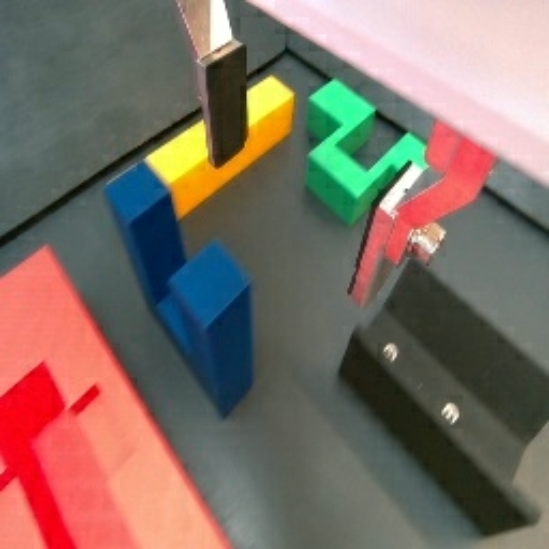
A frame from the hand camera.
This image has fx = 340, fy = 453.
Camera-wise, the green block or the spot at pixel (176, 275), which is closer?
spot at pixel (176, 275)
Depth of the yellow bar from the viewer, in centimeters? Just the number.
35.0
